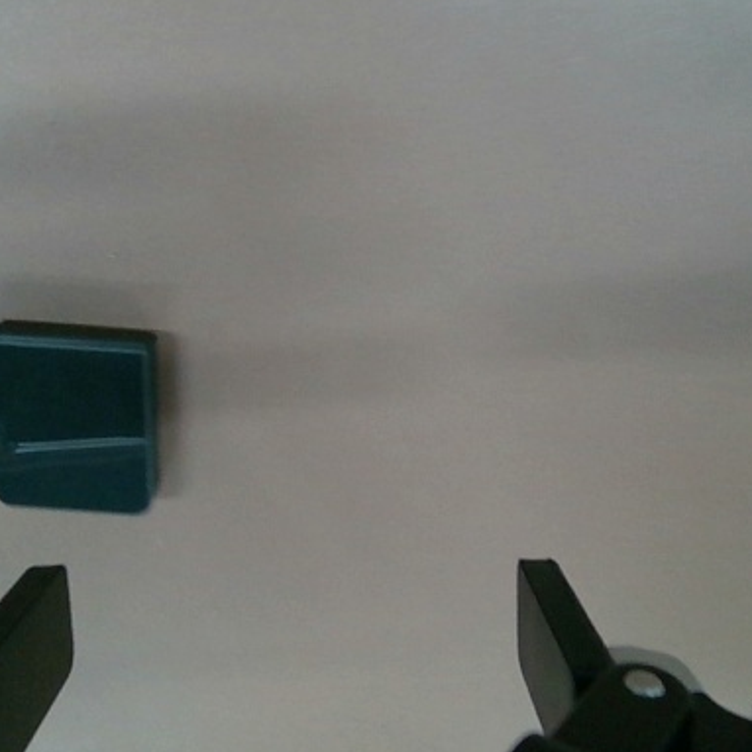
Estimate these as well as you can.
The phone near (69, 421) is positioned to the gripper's left.
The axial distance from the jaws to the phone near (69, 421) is 152 mm.
